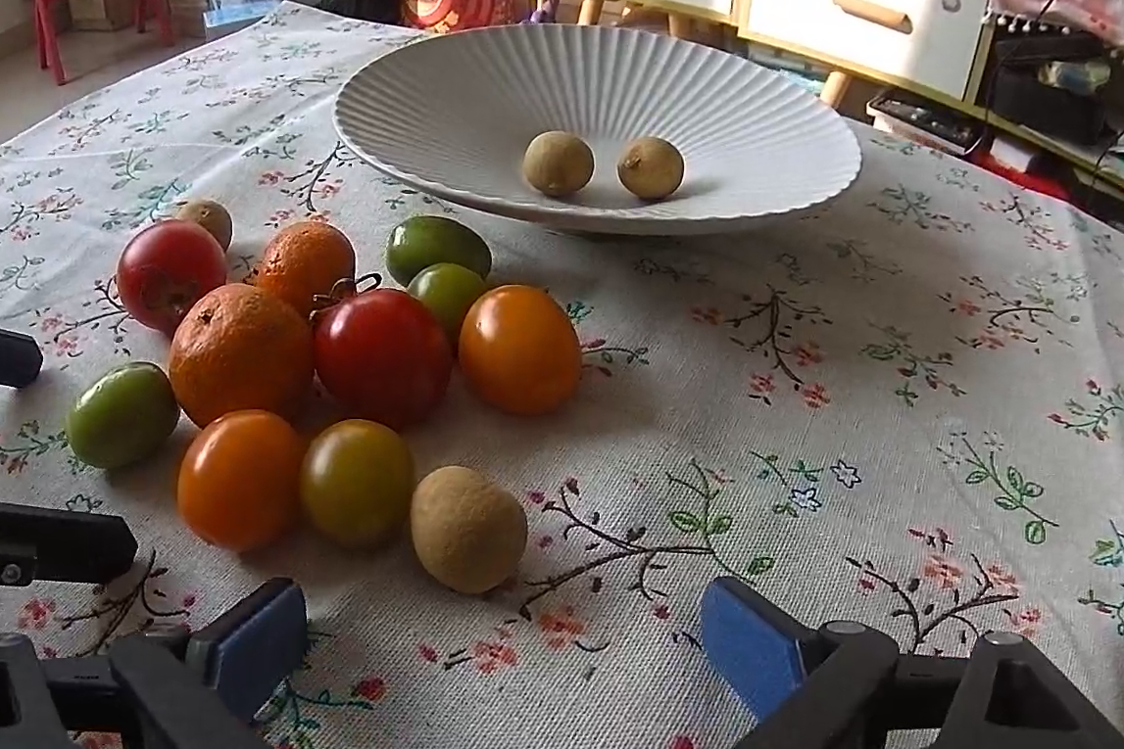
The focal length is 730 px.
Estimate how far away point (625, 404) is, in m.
0.195
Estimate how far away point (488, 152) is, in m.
0.287
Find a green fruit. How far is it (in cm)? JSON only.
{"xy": [122, 417], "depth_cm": 17.3}
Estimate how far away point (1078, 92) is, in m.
0.693
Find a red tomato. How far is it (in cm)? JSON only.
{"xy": [384, 355], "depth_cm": 18.1}
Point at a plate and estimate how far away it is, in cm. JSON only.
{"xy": [444, 113], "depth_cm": 28.9}
